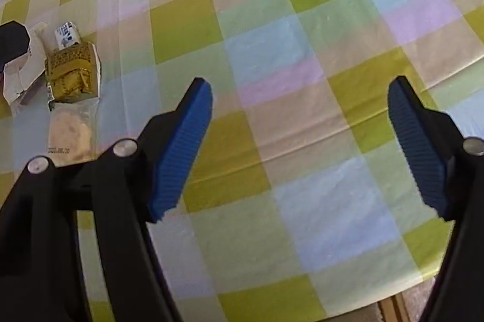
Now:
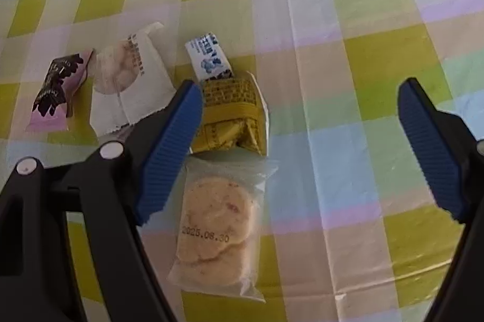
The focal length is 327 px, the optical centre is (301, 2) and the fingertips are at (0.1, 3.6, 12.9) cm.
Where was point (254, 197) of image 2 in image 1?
[83, 120]
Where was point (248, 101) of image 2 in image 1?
[82, 58]
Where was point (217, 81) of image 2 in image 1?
[66, 49]
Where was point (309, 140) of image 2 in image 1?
[121, 80]
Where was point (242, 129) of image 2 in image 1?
[78, 77]
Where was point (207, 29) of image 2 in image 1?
[67, 19]
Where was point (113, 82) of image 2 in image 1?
[15, 66]
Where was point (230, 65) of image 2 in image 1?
[79, 40]
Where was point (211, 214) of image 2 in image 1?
[62, 136]
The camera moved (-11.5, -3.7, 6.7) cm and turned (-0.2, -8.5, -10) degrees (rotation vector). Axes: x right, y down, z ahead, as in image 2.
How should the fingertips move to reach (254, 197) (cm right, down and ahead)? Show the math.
Same point in image 1: (83, 120)
Lens distortion: too large to triangulate
Depth ≈ 13.9 cm
Right of the camera ≈ -2.3 cm
Down from the camera ≈ 9.6 cm
From the fingertips = (right, down, depth) − fingertips = (-2.3, 9.6, 13.9) − (0.1, 3.6, 12.9) = (-2.4, 6.0, 1.0) cm
Is that point where the fingertips would close? no
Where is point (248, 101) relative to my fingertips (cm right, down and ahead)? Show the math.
Same point in image 1: (82, 58)
Lens distortion: too large to triangulate
Depth ≈ 16.8 cm
Right of the camera ≈ -2.8 cm
Down from the camera ≈ 5.3 cm
From the fingertips = (right, down, depth) − fingertips = (-2.8, 5.3, 16.8) − (0.1, 3.6, 12.9) = (-2.9, 1.7, 3.9) cm
Is that point where the fingertips would close? no
